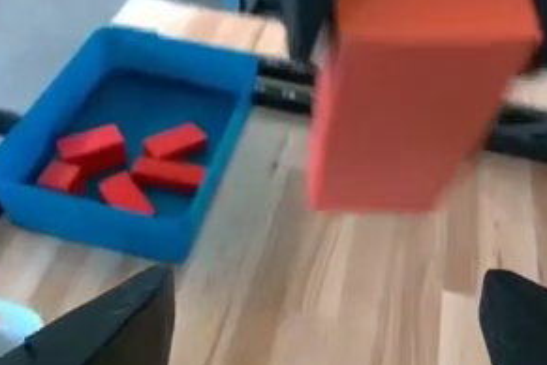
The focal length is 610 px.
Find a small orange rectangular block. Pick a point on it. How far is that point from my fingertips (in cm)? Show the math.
Where the fingertips would meet: at (341, 300), depth ~ 11.0 cm
Small orange rectangular block: at (173, 143), depth ~ 62.2 cm
Ahead = object depth - fingertip depth = 62.2 - 11.0 = 51.2 cm
Right of the fingertips ~ -12.3 cm
Down from the fingertips ~ -7.0 cm
Total distance = sqrt(ahead**2 + right**2 + down**2) = sqrt(51.2**2 + (-12.3)**2 + (-7.0)**2) = 53.1 cm
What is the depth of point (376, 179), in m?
0.132
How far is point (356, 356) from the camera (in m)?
0.488
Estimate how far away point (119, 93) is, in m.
0.693
